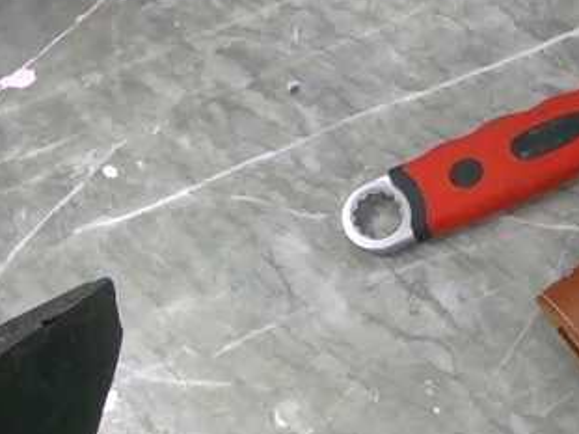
Need depth of the spot at pixel x=269, y=222 from the camera. Reply in plain English.
The camera is 35.8 centimeters from the spot at pixel x=269, y=222.
Report the depth value at the spot at pixel x=187, y=274. Reply in plain English.
Somewhere near 36.1 centimeters.
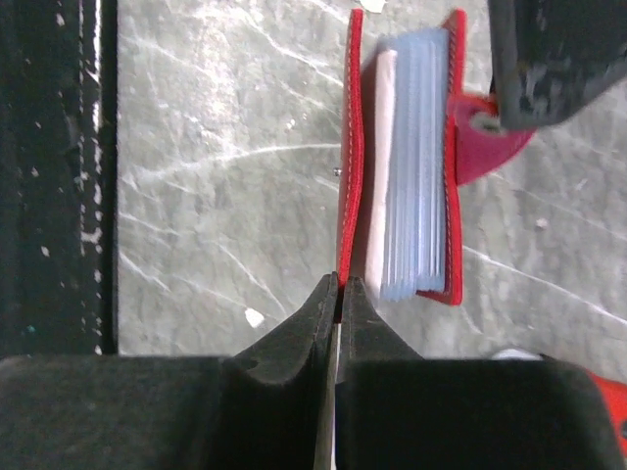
Need depth of the spot at pixel x=619, y=97 from the camera. Reply in plain English.
The camera is 20.3 centimeters from the spot at pixel x=619, y=97.
Report the depth value at the spot at pixel x=39, y=275. Reply in plain English.
Somewhere near 23.9 centimeters.
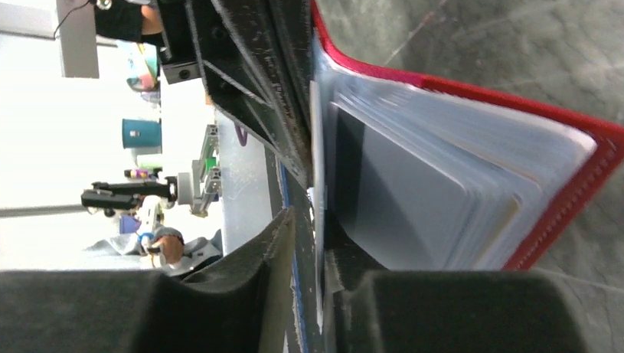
Need depth of the spot at pixel x=44, y=76 from the camera. Reply in plain English.
The camera is 255.3 centimeters from the spot at pixel x=44, y=76.
Report the depth value at the spot at pixel x=516, y=33. Reply in plain English.
Somewhere near 13.6 centimeters.
